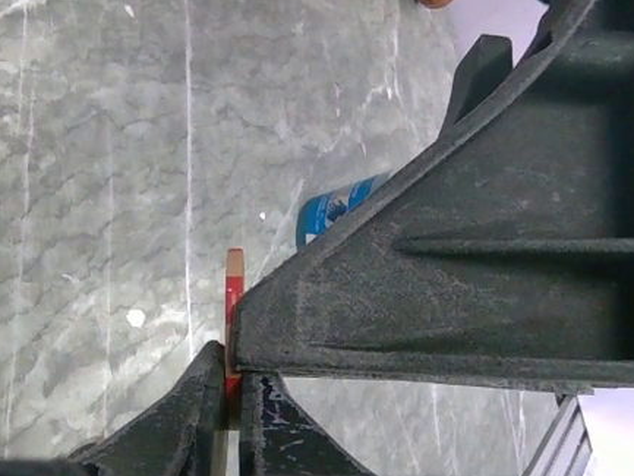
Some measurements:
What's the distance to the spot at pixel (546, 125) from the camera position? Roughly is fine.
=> about 129 millimeters
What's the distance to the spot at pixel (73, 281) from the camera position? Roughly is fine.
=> about 210 millimeters
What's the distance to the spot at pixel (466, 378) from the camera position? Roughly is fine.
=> about 114 millimeters
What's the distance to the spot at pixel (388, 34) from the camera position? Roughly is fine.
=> about 496 millimeters
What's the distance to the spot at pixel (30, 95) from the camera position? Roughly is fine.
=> about 216 millimeters
